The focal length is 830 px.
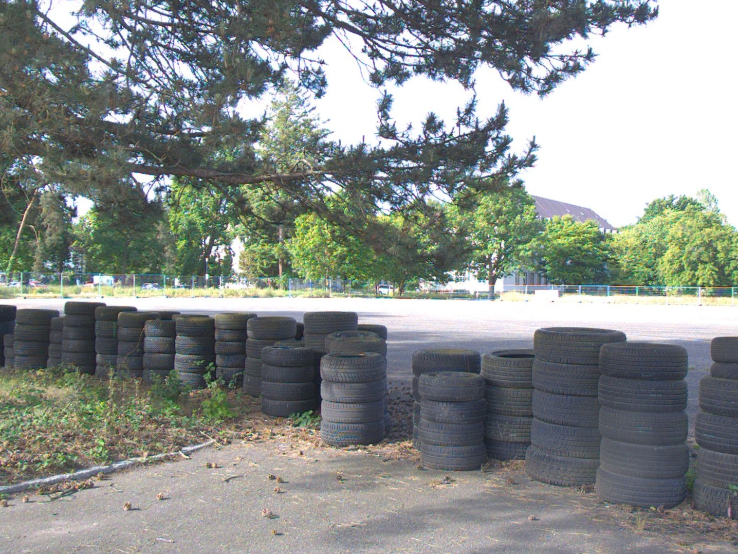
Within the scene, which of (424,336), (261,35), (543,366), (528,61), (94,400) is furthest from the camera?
(424,336)

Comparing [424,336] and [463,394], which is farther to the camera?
[424,336]

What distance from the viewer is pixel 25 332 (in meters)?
13.9

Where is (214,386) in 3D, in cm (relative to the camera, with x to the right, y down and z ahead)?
(-209, 141, 1135)

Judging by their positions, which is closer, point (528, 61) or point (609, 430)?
point (609, 430)

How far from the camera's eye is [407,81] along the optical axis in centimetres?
1148

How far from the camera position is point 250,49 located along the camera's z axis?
12.9ft

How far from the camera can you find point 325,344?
32.2 feet

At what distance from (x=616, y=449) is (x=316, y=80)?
24.5ft

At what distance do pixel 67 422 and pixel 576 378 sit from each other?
443 cm

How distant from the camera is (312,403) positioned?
371 inches

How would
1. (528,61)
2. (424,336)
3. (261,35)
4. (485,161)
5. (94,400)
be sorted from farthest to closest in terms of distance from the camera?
(424,336) → (485,161) → (94,400) → (528,61) → (261,35)

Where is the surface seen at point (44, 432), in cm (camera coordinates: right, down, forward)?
(-275, 126, 720)

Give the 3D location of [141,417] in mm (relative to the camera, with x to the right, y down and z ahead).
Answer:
(-2189, 1286, 8098)

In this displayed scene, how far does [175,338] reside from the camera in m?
12.1

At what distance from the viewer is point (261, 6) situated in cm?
372

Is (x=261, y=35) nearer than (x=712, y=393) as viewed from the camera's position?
Yes

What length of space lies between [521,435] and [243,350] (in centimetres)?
530

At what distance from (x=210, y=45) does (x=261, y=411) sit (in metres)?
6.22

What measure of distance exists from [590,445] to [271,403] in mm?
4118

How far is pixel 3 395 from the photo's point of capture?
32.4ft

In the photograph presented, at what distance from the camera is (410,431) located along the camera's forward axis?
27.9 feet

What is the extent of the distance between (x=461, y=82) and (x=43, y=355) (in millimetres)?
8693
